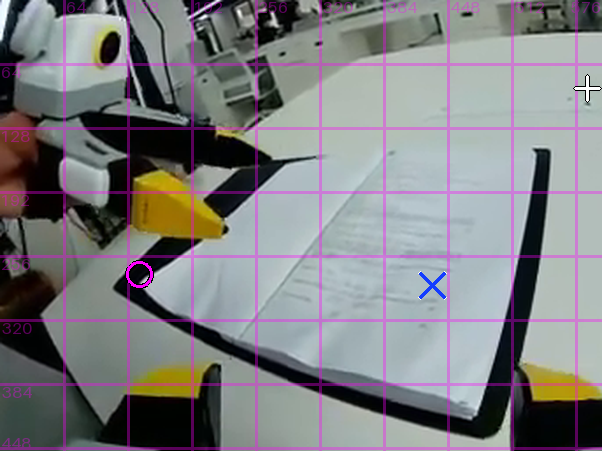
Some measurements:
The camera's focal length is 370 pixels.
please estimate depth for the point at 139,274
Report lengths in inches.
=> 18.7 inches
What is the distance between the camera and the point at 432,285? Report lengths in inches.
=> 9.8 inches
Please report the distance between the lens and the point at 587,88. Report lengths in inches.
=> 16.5 inches
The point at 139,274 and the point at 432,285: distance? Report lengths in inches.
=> 15.3 inches
